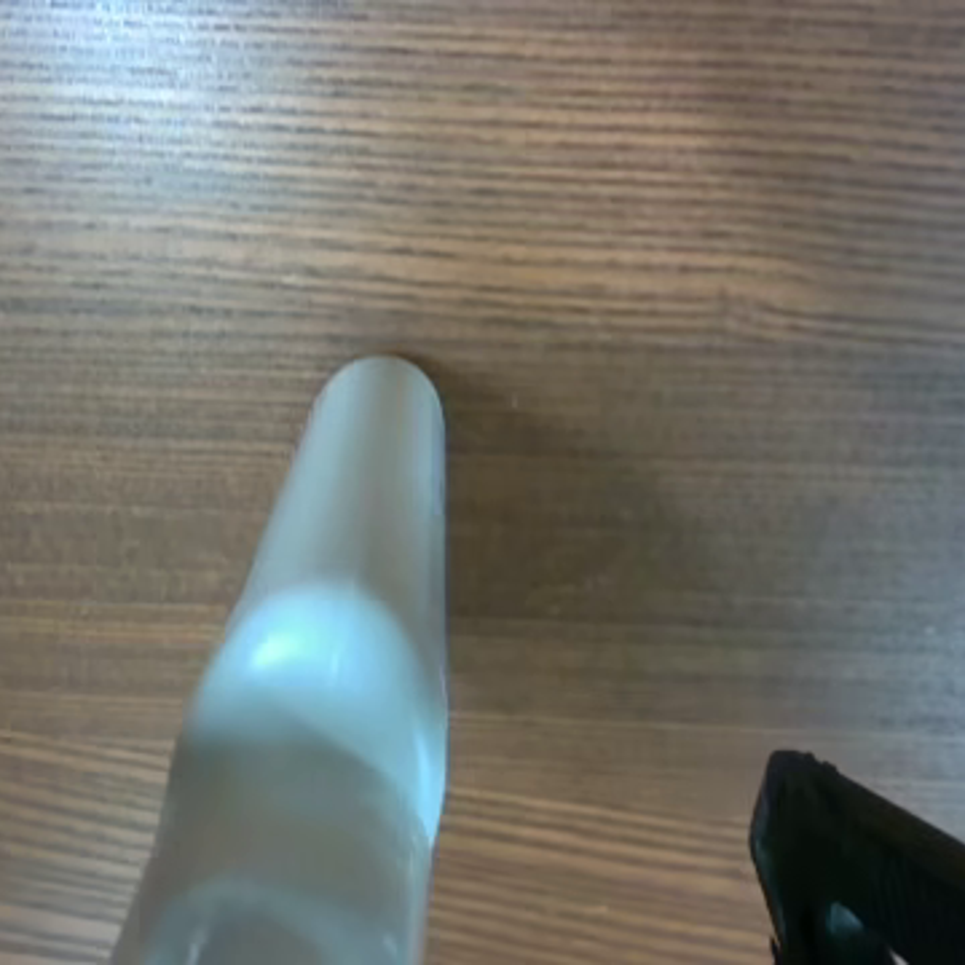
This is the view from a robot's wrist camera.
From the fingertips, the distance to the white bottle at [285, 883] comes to 1.9 cm.
